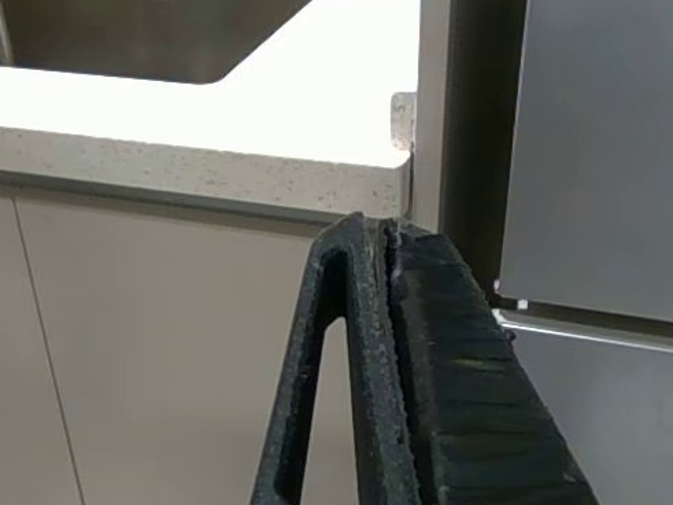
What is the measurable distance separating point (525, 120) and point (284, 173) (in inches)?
7.20

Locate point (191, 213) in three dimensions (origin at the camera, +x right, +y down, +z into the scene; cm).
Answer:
(-10.4, -2.8, 64.4)

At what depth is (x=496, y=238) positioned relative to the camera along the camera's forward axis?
21.16 inches

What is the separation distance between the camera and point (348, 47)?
75.7 cm

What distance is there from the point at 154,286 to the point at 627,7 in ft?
1.337

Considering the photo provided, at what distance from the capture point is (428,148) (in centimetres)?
56.9

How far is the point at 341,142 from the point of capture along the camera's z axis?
1.940 feet

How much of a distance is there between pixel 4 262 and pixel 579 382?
1.506 ft

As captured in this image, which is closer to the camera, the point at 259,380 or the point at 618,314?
the point at 618,314

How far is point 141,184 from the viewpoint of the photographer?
0.625 m

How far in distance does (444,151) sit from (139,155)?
208 mm

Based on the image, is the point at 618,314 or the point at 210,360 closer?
the point at 618,314

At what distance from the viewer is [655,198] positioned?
462mm

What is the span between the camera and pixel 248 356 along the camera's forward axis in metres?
0.696

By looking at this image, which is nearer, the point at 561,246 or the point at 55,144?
the point at 561,246

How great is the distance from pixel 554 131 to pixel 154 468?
502 millimetres

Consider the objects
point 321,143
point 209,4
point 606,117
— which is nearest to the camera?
point 606,117

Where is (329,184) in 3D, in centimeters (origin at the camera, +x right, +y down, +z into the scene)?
(-0.4, -4.4, 58.5)

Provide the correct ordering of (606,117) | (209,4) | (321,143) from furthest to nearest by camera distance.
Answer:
(209,4) → (321,143) → (606,117)

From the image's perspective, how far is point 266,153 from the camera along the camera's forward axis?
1.927 ft

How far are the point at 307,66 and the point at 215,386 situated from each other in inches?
10.49

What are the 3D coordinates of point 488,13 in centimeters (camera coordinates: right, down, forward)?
(8.9, -13.9, 52.7)

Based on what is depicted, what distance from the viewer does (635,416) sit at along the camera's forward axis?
1.727 ft
